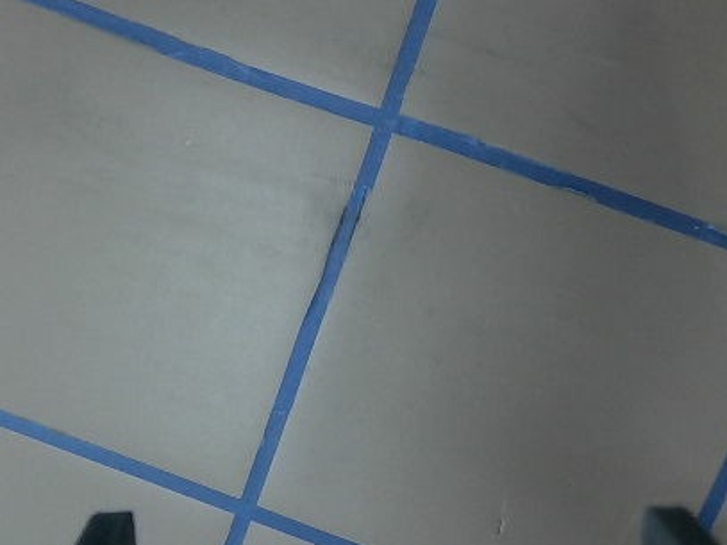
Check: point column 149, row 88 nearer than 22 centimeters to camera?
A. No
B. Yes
A

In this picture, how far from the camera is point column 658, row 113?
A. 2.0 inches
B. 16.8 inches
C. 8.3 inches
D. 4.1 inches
B

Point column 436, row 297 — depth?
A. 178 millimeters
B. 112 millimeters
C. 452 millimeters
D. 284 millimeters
C

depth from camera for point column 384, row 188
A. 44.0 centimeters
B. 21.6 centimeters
A

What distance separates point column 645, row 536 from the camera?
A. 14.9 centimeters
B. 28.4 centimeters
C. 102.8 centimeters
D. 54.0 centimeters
A

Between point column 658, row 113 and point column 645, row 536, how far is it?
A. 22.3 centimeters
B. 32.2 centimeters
B

